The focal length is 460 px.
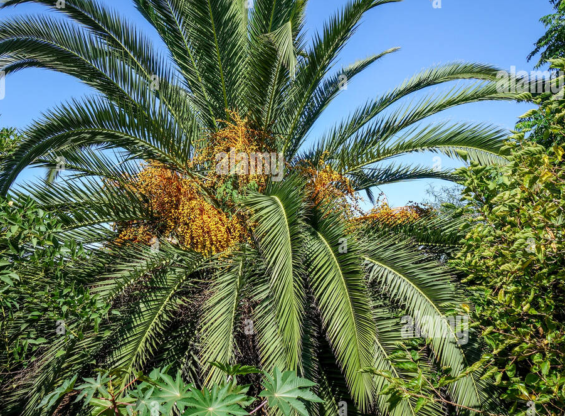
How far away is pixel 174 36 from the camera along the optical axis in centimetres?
630

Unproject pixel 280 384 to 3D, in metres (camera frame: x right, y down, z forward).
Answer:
(-0.01, 0.77, 2.05)

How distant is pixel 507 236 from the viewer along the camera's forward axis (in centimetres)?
321

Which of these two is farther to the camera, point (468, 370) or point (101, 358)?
point (101, 358)

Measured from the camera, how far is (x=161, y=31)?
6.37 metres

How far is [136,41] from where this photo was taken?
6180 millimetres

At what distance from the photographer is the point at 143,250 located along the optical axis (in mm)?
4547

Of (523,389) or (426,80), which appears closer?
(523,389)

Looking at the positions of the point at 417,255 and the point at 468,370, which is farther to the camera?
the point at 417,255

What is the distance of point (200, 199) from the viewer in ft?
16.1

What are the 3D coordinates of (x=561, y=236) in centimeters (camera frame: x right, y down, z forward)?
(162, 17, 283)

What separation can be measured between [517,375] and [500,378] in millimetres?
567

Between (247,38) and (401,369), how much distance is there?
4.75m

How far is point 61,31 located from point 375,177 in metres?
4.48

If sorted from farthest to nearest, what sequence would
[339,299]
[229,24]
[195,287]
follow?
[229,24] > [195,287] > [339,299]

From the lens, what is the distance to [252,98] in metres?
5.56

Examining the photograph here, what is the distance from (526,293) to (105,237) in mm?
3719

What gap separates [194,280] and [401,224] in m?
2.50

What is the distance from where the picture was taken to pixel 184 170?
5.24 metres

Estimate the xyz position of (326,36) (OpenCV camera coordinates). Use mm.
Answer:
(509, -2020, 5429)

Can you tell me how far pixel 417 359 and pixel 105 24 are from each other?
5.59 metres

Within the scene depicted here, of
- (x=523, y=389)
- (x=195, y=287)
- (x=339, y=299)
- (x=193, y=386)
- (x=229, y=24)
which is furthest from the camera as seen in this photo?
(x=229, y=24)

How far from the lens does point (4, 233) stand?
308cm
